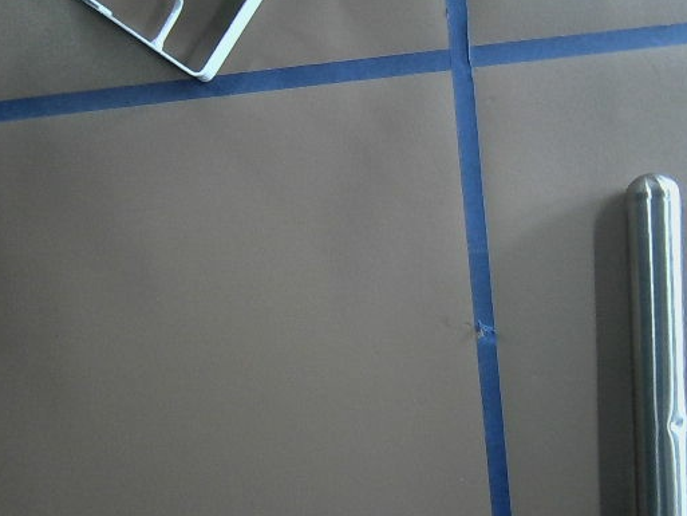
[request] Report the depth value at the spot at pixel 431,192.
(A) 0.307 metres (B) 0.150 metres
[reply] (A) 0.307 metres
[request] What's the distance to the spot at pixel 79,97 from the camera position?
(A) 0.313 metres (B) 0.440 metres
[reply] (A) 0.313 metres
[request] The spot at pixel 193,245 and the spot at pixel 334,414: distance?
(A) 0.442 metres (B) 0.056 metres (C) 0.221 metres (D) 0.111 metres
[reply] (D) 0.111 metres
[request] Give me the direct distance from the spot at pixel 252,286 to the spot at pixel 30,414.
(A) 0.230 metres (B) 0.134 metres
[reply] (B) 0.134 metres
